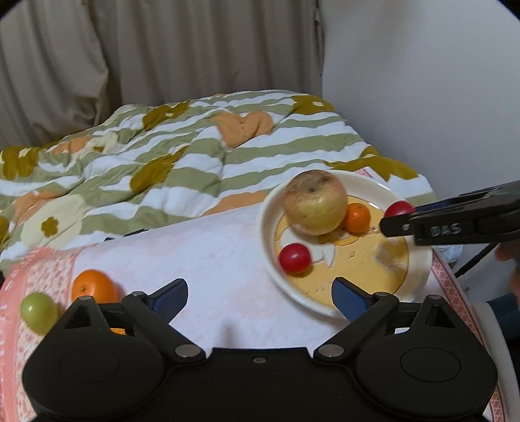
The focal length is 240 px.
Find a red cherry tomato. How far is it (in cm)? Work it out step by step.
Pixel: (295, 260)
Opposite edges: (280, 265), (309, 251)
Span in the image = √((309 − 280)² + (265 − 251)²) = 32 px
Actual span ≈ 3.1 cm
Distance from the camera = focal length × actual span ÷ span in the image = 240 × 3.1 ÷ 32 = 23.2 cm
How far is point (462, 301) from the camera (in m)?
0.195
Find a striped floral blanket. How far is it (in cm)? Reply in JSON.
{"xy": [152, 167], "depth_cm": 65.5}
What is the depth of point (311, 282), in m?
0.237
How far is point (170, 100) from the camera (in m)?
1.155
